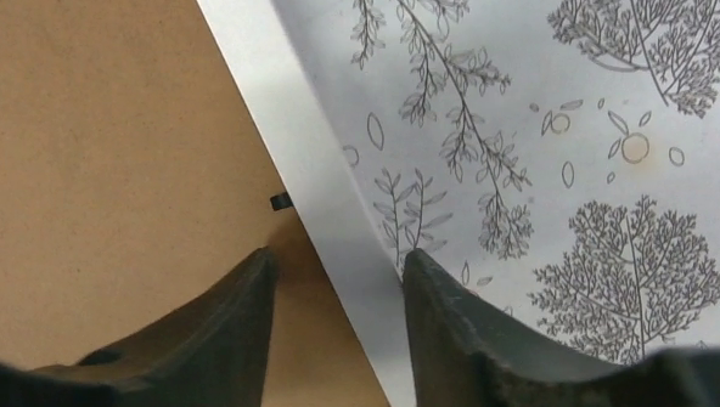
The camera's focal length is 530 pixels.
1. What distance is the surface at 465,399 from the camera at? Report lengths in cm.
7.5 cm
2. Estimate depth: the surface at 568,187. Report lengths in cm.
17.0 cm
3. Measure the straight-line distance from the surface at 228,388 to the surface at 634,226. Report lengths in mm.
142 mm
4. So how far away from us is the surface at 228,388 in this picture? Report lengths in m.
0.090 m
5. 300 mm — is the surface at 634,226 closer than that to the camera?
yes
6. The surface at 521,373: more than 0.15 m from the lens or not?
no
